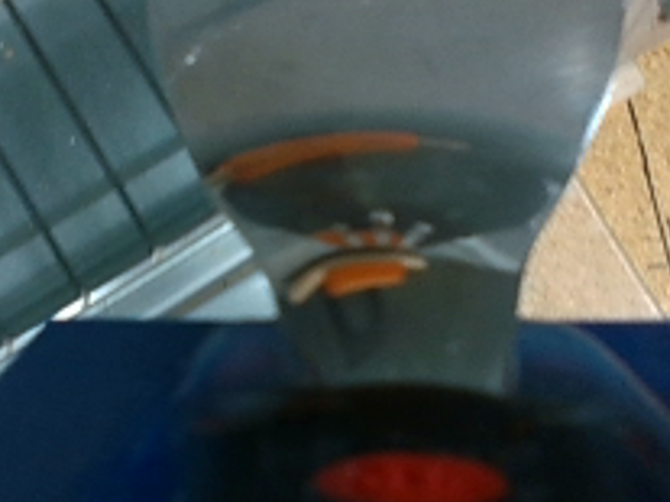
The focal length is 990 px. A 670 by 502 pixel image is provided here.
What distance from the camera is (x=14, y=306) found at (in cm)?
20.4

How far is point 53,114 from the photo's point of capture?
0.212 meters

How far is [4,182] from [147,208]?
31 mm

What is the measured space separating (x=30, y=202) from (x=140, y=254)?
0.026 metres

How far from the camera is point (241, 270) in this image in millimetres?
249

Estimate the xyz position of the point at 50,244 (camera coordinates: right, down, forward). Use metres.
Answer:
(-0.060, -0.001, 0.207)

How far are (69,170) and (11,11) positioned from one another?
38 millimetres

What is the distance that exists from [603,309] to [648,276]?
0.021m

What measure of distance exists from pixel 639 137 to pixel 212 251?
0.203 metres

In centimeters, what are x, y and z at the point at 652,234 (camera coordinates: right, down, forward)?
(11.3, -0.6, 36.0)

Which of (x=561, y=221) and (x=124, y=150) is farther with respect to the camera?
(x=561, y=221)

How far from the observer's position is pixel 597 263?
35.5 centimetres

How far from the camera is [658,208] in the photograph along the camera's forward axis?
1.187ft

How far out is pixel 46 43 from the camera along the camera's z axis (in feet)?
0.703

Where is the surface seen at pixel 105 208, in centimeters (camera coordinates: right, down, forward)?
(-4.9, -0.9, 20.9)

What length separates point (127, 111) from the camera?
0.213m

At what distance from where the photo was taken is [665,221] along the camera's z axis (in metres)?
0.361

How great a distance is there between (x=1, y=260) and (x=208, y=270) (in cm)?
4.9

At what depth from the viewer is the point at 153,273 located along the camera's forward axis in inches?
8.55
